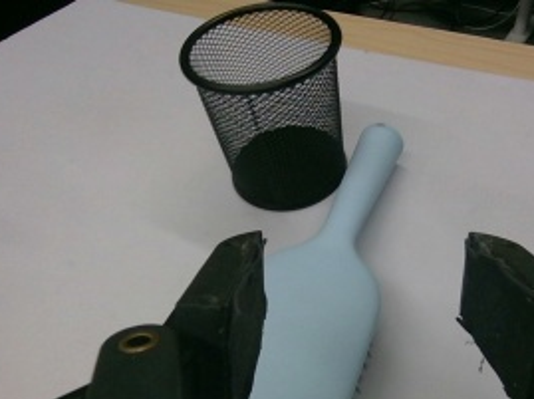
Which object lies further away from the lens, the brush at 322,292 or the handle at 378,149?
the handle
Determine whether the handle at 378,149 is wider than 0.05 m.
no
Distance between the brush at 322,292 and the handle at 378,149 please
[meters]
roughly 0.116 m
